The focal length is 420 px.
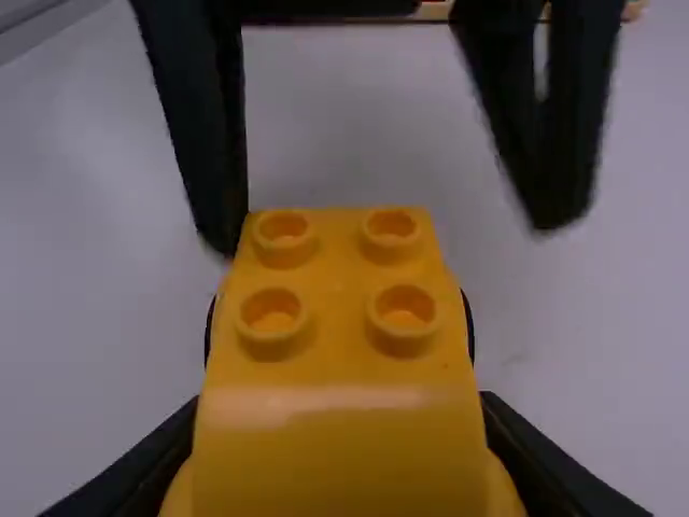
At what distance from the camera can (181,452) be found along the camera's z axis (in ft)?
0.230

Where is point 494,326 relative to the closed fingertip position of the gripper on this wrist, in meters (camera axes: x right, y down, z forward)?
(0.044, -0.016, 0.032)

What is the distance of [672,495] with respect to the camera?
93 millimetres

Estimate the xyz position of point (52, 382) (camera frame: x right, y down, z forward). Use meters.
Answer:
(-0.081, 0.033, 0.115)

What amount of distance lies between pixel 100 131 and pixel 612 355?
0.815 ft

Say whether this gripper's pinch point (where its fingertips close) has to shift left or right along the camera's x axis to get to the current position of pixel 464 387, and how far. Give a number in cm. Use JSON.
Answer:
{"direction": "right", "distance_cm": 1.7}

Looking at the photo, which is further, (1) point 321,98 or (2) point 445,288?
(1) point 321,98

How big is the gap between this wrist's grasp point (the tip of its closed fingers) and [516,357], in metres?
0.054

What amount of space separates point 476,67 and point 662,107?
0.656 ft

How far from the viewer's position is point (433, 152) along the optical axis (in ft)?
0.664

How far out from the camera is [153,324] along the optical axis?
0.129 m

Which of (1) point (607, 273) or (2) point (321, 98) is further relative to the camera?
(2) point (321, 98)

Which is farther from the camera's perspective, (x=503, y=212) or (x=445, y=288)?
(x=503, y=212)

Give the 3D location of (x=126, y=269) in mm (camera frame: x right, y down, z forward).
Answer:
(-76, 2, 146)

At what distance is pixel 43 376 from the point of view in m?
0.116

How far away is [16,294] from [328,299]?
0.125 metres

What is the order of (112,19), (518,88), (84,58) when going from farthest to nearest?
(112,19) > (84,58) > (518,88)

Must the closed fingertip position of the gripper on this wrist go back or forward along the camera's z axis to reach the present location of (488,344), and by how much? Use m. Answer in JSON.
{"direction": "forward", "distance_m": 0.028}

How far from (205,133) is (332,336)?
3.9 cm

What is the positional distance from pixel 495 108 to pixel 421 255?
0.044m

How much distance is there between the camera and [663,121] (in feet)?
0.736

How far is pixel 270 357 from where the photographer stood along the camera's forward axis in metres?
0.063

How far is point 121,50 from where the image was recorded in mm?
316

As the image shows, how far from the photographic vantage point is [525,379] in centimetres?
11.4

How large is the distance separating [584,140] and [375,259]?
42mm

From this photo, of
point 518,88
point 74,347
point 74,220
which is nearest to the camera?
point 518,88

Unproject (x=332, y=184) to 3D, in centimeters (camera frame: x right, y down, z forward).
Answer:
(-0.6, -3.4, 18.3)
